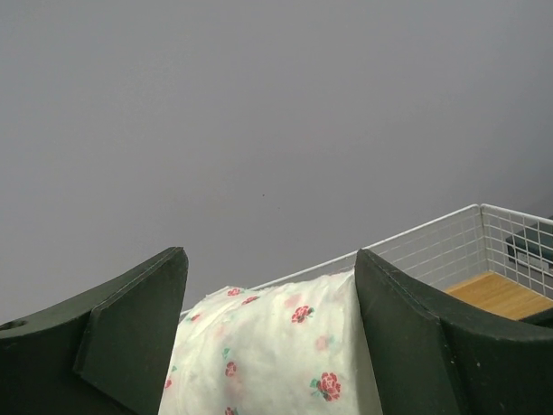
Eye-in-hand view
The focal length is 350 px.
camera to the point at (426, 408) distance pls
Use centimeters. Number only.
7.4
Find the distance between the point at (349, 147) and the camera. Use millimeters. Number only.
545
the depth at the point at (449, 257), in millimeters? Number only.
336
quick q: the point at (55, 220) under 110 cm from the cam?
yes
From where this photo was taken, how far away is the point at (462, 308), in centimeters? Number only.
8.3
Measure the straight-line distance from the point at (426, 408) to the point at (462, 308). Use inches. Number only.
0.9
